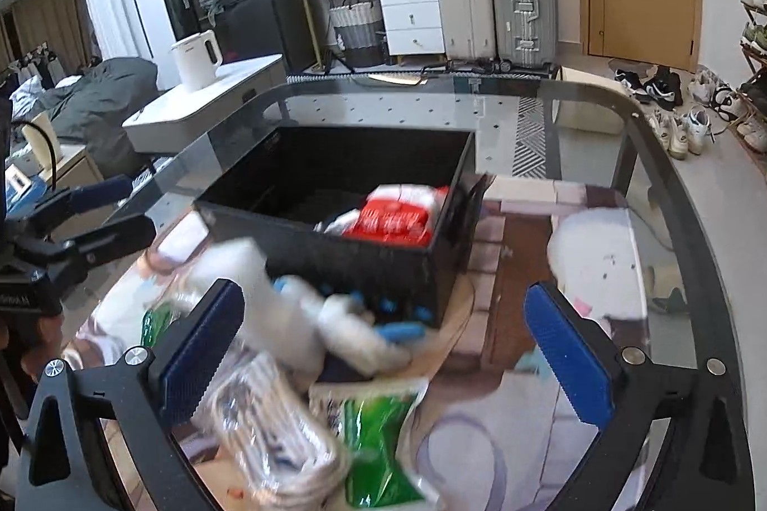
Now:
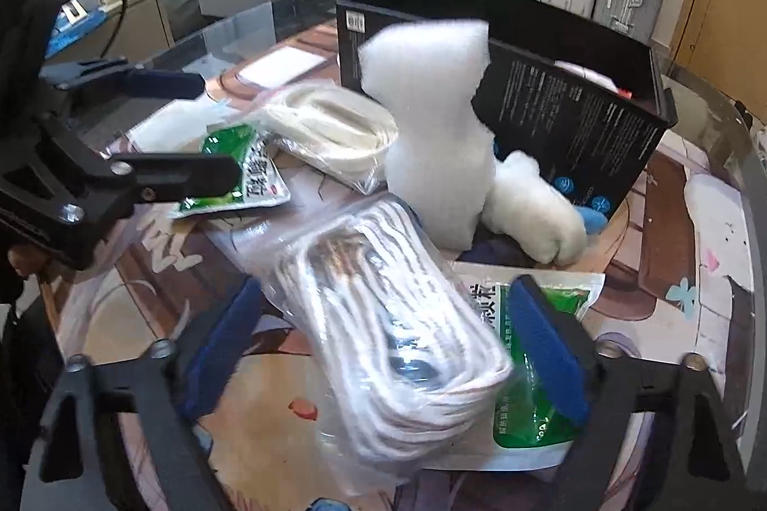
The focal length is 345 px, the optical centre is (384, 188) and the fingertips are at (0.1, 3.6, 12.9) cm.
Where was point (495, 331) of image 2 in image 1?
[338, 432]
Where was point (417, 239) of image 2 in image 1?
[278, 379]
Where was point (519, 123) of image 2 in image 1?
[331, 271]
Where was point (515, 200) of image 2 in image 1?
[332, 337]
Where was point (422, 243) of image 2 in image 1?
[280, 382]
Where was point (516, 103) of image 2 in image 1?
[323, 261]
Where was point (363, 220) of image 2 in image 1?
[247, 371]
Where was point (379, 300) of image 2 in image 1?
[260, 423]
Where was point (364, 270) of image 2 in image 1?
[251, 405]
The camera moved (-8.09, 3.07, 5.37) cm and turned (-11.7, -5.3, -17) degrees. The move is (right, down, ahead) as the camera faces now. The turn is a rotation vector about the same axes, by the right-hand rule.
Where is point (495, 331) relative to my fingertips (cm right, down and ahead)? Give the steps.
In image 1: (338, 432)
Lens distortion: too large to triangulate
Depth by eye: about 11.2 cm
Right of the camera: about 4.0 cm
Down from the camera: about 5.1 cm
From the fingertips = (right, down, depth) - fingertips = (4.0, 5.1, 11.2) - (0.1, 3.6, 12.9) = (3.9, 1.5, -1.7) cm
If I closed now, would that point be between the fingertips? maybe
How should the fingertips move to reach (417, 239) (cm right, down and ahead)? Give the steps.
In image 1: (278, 379)
Lens distortion: too large to triangulate
Depth by eye: about 12.4 cm
Right of the camera = (x - centre x) * depth / focal length = (417 - 384) * 12.4 / 345 = 1.2 cm
Down from the camera = (y - centre y) * depth / focal length = (239 - 188) * 12.4 / 345 = 1.8 cm
From the fingertips = (right, down, depth) - fingertips = (1.2, 1.8, 12.4) - (0.1, 3.6, 12.9) = (1.1, -1.8, -0.5) cm
If I closed now, would that point be between the fingertips? no
